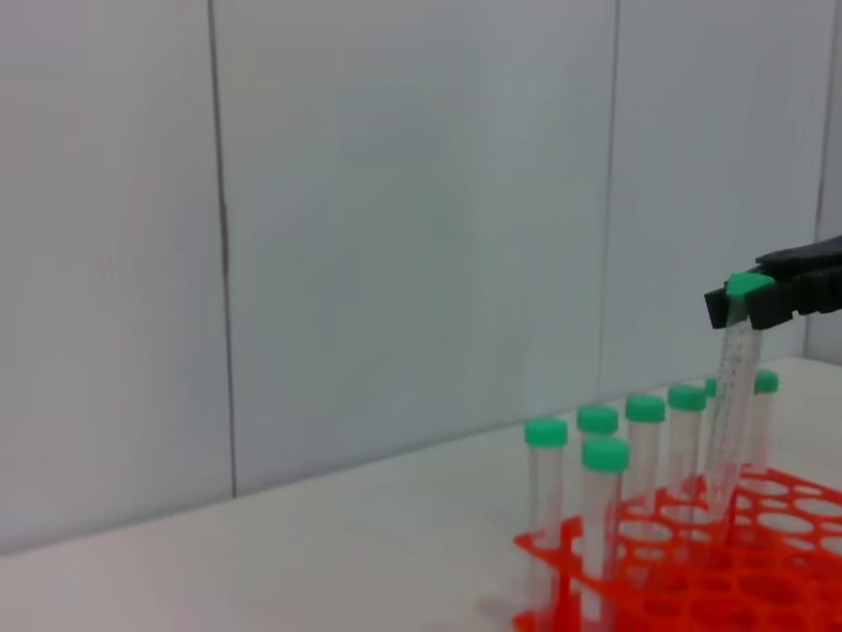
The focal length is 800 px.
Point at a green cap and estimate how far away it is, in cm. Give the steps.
Location: (603, 453)
Endpoints: (583, 454), (628, 454)
Size in pixels = 628 - 583 = 45 px
Actual size ≈ 2.0 cm
Depth = focal length * actual size / size in pixels = 800 * 2.0 / 45 = 35.6 cm
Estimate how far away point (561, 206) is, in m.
0.733
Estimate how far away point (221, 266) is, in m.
0.556
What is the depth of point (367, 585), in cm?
47.0
